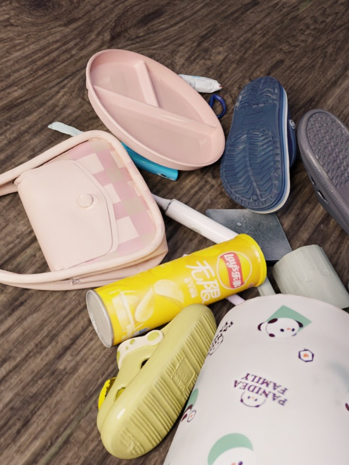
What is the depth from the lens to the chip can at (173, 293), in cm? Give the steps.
Edges: (91, 323), (264, 258)
Physical span across the view ~ 22.4 cm
Span in the image = sqrt((264 - 91)**2 + (323 - 258)**2) = 185 px
Focal length ~ 590 px
Depth = focal length * physical span / span in the image = 590 * 22.4 / 185 = 71.4 cm
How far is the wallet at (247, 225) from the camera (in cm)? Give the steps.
Edges: (209, 209), (276, 262)
Physical span across the view ~ 12.5 cm
Span in the image = sqrt((276 - 209)**2 + (262 - 209)**2) = 85 px
Depth = focal length * physical span / span in the image = 590 * 12.5 / 85 = 86.8 cm
